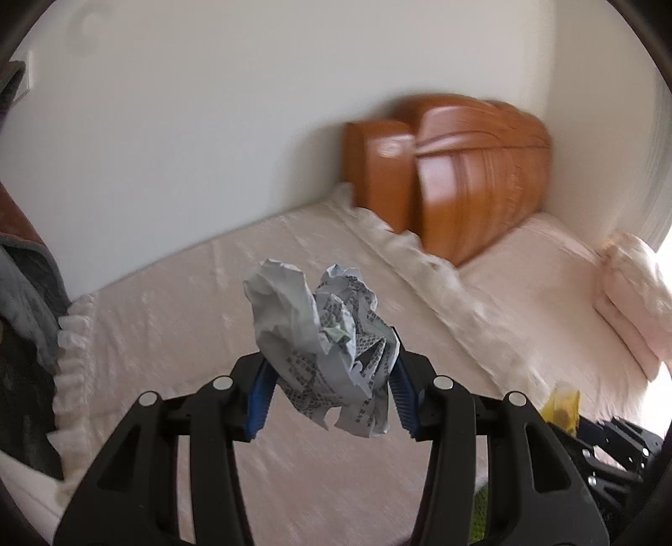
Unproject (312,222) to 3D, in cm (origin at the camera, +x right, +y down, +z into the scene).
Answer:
(-3.9, -10.5, 52.5)

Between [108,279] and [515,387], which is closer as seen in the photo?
[515,387]

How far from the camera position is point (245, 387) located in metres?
0.08

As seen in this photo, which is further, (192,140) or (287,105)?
(287,105)

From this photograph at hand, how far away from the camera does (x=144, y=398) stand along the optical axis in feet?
0.20

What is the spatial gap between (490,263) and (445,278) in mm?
658

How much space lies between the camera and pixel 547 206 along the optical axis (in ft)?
3.91

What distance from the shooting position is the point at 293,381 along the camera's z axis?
9.1 cm

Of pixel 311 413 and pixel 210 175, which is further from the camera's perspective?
pixel 210 175

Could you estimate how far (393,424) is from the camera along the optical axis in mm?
255

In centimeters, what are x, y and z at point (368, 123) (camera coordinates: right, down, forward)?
(7.5, -30.1, 45.3)

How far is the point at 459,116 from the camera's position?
52.6 cm

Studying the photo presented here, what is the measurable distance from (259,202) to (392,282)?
314 millimetres

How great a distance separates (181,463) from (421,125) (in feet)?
2.40

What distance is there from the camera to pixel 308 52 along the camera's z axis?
35.3 cm

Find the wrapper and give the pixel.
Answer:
(561, 408)

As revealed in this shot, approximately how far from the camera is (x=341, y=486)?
20.5 cm

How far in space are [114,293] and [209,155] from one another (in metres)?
0.34
